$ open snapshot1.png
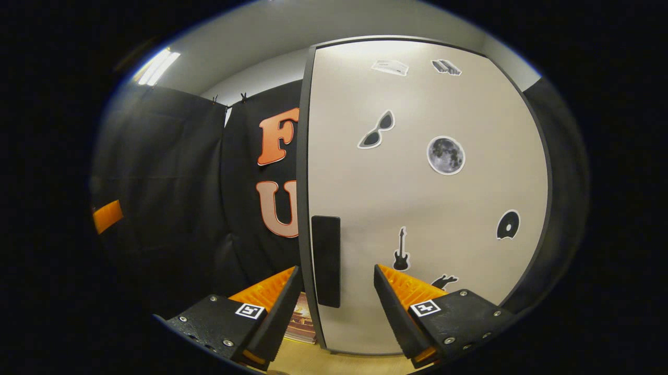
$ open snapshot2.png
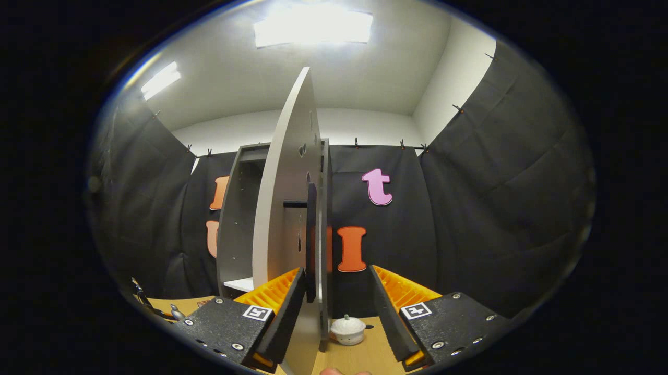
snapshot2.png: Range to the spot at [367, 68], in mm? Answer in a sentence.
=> The camera is 1334 millimeters from the spot at [367, 68].
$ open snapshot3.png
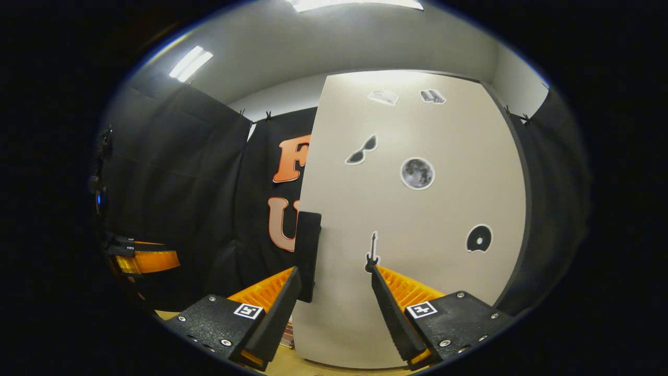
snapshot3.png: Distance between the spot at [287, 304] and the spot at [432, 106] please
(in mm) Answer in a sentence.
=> My estimate is 359 millimeters.
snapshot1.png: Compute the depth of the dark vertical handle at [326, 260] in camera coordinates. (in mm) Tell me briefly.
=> Close to 175 millimeters.
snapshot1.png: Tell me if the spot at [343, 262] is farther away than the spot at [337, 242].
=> Yep.
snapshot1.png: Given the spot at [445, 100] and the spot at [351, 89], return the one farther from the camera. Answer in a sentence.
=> The spot at [351, 89] sits farther back.
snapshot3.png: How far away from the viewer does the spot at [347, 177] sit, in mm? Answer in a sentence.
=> It's about 246 millimeters away.
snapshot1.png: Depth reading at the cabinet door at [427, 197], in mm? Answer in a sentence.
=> It's roughly 161 millimeters from the lens.
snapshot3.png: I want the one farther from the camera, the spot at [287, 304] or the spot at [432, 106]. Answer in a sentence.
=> The spot at [432, 106], it's more distant.
